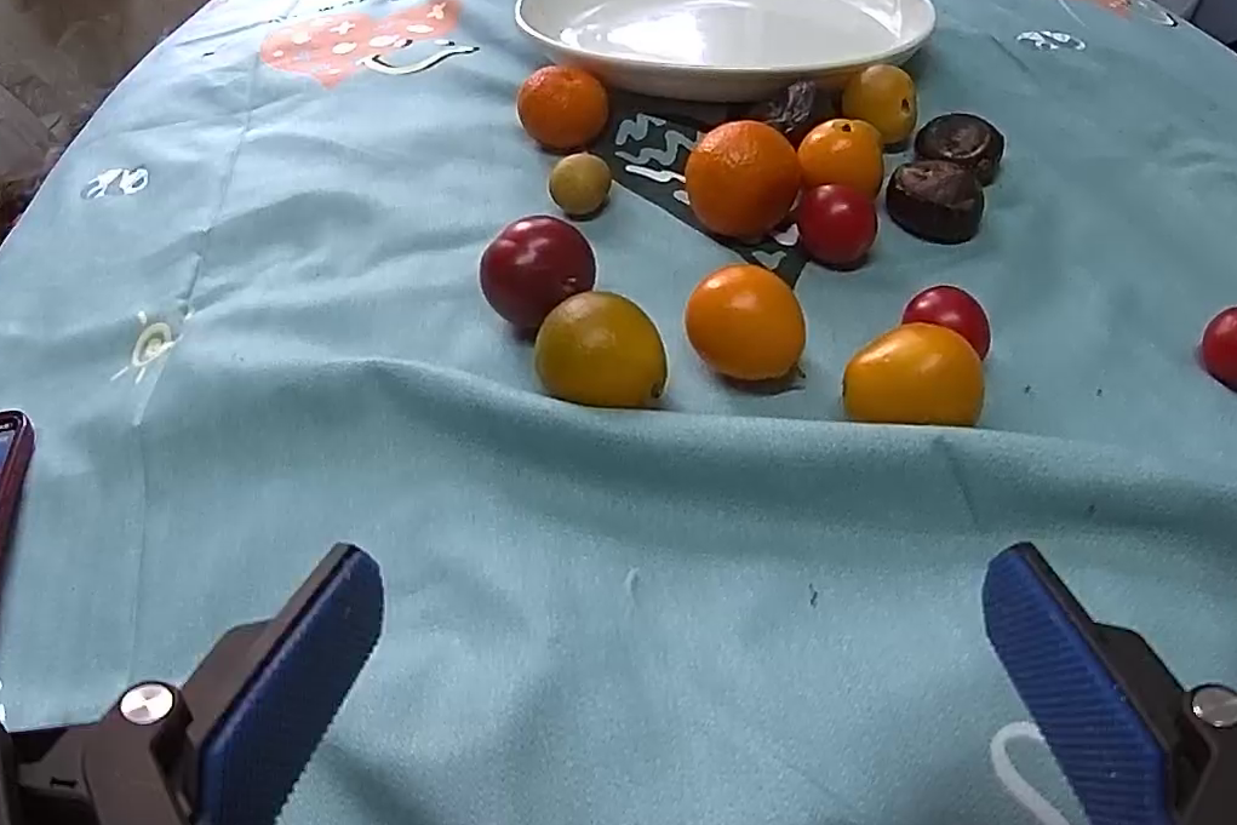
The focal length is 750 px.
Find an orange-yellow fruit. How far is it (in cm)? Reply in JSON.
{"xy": [743, 319], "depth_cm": 22.6}
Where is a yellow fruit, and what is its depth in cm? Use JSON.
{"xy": [918, 373], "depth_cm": 20.2}
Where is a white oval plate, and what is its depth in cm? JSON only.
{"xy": [676, 18], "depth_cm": 45.9}
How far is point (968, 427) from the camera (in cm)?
20.3
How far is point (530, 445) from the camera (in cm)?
21.2
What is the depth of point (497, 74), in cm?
41.4
